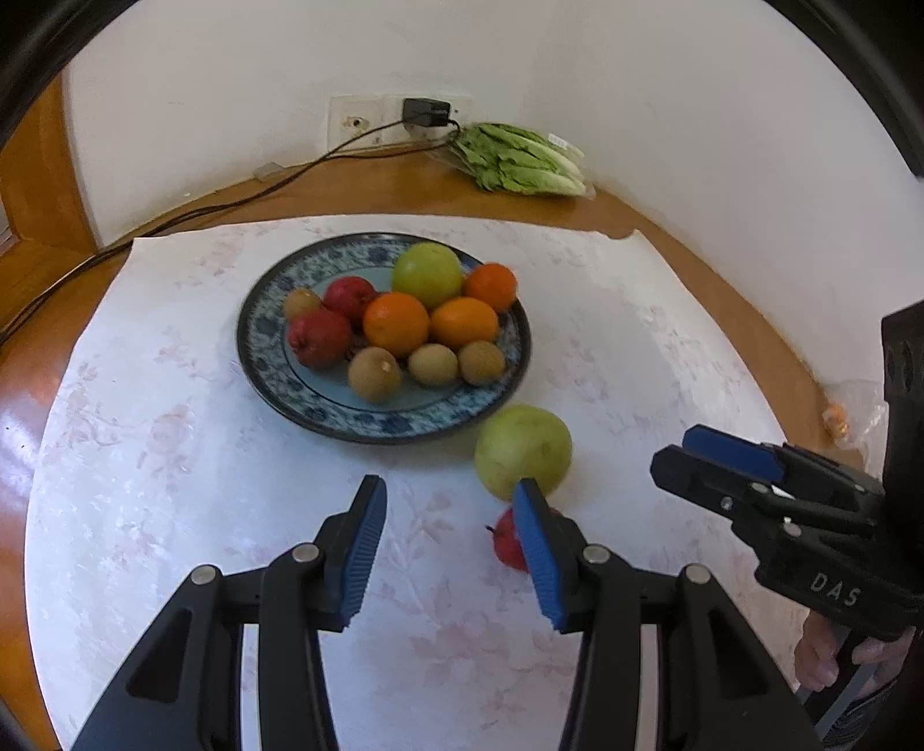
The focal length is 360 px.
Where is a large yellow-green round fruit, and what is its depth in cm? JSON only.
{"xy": [523, 449], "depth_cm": 14.3}
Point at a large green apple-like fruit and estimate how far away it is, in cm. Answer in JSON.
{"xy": [428, 275], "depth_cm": 19.4}
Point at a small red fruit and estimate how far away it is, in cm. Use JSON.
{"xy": [509, 543], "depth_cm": 13.5}
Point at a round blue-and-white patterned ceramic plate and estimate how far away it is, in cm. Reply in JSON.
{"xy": [272, 370], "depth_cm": 17.2}
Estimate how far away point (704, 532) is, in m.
0.17
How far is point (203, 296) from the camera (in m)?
0.21
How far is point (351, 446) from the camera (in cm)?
16.8
